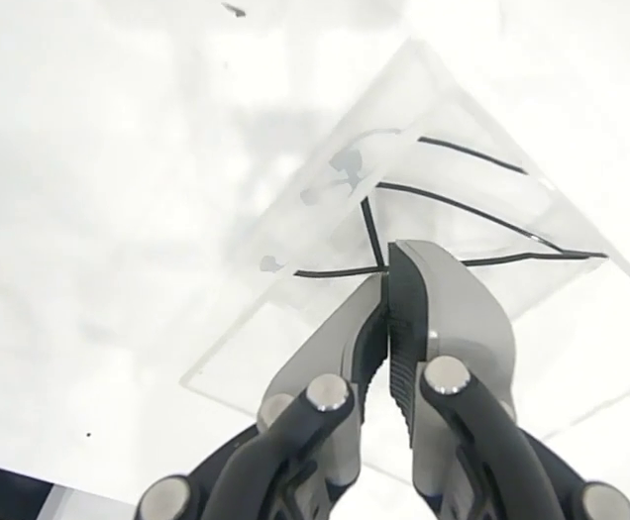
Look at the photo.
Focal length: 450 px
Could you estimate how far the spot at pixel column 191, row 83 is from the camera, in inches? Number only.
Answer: 4.5
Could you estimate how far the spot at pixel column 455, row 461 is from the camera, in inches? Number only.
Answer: 3.0
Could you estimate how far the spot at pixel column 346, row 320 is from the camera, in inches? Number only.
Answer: 4.2
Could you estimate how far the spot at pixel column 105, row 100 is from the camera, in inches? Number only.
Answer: 4.7
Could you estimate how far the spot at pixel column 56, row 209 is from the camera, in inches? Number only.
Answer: 5.5
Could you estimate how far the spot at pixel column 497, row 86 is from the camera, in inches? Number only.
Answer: 4.1
